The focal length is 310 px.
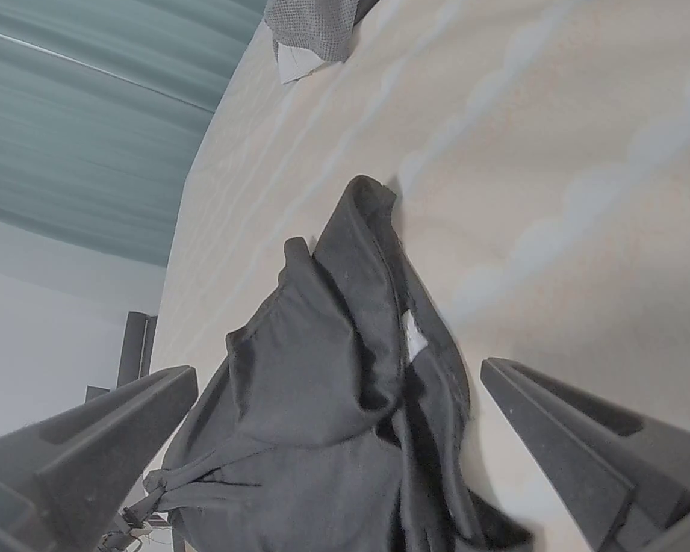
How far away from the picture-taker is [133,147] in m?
1.54

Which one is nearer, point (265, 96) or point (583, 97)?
point (583, 97)

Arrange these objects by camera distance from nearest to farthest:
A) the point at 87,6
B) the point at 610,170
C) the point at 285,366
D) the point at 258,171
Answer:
1. the point at 610,170
2. the point at 285,366
3. the point at 258,171
4. the point at 87,6

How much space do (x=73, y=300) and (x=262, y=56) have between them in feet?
8.11

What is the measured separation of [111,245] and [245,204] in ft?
8.24

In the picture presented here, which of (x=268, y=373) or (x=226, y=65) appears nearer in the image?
(x=268, y=373)

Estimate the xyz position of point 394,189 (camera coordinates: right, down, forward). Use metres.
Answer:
(0.028, -0.048, 0.170)

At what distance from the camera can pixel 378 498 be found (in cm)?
12.6

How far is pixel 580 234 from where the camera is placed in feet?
0.29

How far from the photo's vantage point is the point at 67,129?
4.255 ft

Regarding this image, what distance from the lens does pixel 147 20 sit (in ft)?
3.20

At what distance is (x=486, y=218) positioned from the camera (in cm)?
12.2

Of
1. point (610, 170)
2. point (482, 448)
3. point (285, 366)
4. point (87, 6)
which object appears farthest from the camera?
point (87, 6)

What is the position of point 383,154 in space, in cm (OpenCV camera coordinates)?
(2.4, -7.4, 18.1)

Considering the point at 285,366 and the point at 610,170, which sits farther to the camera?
the point at 285,366

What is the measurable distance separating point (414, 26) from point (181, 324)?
26.53 inches

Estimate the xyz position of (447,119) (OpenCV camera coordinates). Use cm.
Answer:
(5.4, -7.8, 14.3)

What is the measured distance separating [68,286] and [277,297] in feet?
8.80

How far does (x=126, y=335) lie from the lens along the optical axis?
2152 mm

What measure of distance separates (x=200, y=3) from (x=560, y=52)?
1.62m

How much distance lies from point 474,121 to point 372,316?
105 millimetres

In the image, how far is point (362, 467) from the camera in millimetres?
139

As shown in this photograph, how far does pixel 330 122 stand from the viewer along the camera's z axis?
24.4cm
